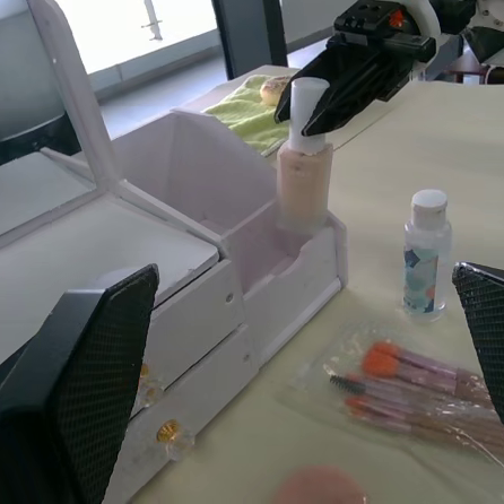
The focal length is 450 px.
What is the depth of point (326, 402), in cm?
29.0
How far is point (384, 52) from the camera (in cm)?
29.0
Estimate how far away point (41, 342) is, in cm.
6.6
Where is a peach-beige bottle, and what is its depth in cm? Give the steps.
Position in the image: (305, 156)
Edges: (298, 232), (312, 79)
Size in pixels = sqrt((312 - 298)**2 + (232 - 79)**2) = 154 px
True size ~ 11.4 cm
Depth = focal length * true size / size in pixels = 450 * 11.4 / 154 = 33.3 cm
